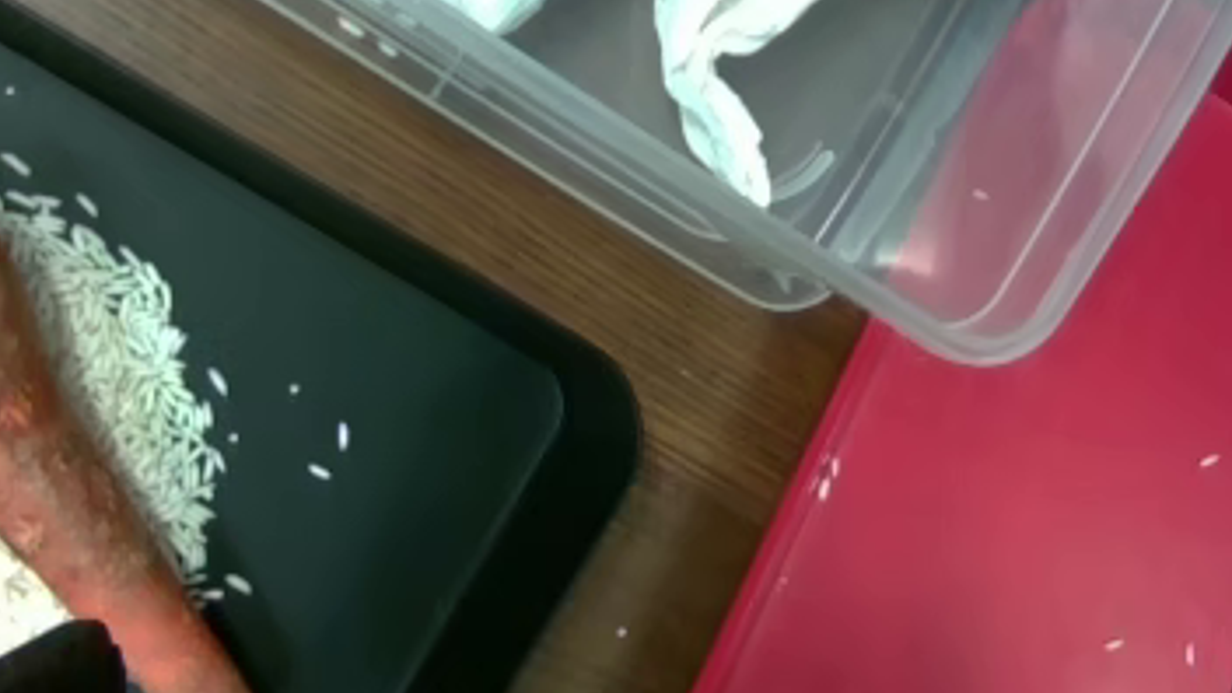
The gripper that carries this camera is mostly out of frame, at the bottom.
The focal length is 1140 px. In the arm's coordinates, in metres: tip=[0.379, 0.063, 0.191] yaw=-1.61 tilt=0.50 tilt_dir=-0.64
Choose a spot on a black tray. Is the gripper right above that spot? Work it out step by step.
Black tray: at (411, 558)
Going straight down, the gripper lands at: (447, 375)
Offset right in the picture ~ -0.009 m
Offset up in the picture ~ -0.046 m
Picture right, in the arm's axes = (cos(yaw), sin(yaw)) = (cos(-1.61), sin(-1.61)) = (-0.039, -0.999)
Picture up, in the arm's axes = (-sin(yaw), cos(yaw)) = (0.999, -0.039)
Move = offset right * picture right + offset up * picture up = -0.009 * (-0.039, -0.999) + (-0.046) * (0.999, -0.039) = (-0.046, 0.011) m
Target = tip + move = (0.379, 0.063) + (-0.046, 0.011) = (0.333, 0.074) m
Distance to move = sqrt((-0.046)**2 + 0.011**2) = 0.047 m
Lined up (within 0.02 m)? 0.047 >= 0.02, so no
